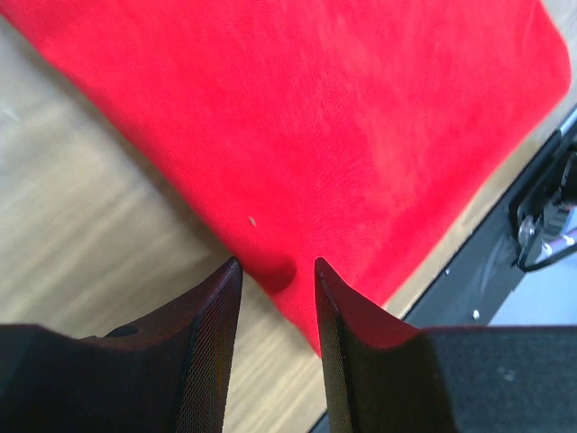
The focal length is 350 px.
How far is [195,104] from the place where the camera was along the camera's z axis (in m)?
0.127

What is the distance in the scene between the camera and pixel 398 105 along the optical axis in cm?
18.7

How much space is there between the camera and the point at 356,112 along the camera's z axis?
0.172 metres

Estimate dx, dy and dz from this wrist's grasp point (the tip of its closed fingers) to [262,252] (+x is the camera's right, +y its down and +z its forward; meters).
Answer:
(-0.006, -0.005, 0.007)

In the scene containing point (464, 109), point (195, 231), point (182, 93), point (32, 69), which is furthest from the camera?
point (464, 109)

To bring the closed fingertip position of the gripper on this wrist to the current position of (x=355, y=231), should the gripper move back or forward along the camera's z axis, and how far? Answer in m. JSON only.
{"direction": "forward", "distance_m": 0.040}

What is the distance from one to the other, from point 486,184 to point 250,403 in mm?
244

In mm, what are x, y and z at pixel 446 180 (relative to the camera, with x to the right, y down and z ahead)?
(96, -25, 218)

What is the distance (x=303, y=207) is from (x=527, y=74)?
0.193 m

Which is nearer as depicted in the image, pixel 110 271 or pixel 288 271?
pixel 110 271

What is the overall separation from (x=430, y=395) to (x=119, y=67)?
0.121 m

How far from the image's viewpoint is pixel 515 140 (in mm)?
239

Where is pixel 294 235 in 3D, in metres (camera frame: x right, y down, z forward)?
(0.002, 0.007, 0.166)

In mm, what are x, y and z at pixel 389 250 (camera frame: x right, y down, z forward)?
(58, 17, 206)

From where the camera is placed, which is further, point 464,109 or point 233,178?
point 464,109

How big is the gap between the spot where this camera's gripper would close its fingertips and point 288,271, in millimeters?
20

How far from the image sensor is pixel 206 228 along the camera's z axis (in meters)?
0.151

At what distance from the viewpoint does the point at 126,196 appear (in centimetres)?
12.8

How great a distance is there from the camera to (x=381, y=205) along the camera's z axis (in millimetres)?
196

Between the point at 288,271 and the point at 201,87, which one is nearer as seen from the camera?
the point at 201,87

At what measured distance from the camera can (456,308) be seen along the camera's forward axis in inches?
12.36

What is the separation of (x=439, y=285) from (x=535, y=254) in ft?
0.492

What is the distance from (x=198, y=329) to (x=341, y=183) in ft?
0.377

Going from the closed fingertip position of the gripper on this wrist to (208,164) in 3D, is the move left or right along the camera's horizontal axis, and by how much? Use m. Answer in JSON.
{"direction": "left", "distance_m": 0.025}

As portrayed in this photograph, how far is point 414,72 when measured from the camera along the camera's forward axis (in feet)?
0.616

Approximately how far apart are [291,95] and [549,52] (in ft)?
0.688

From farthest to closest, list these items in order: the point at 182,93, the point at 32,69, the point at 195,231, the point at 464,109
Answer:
the point at 464,109 → the point at 195,231 → the point at 182,93 → the point at 32,69
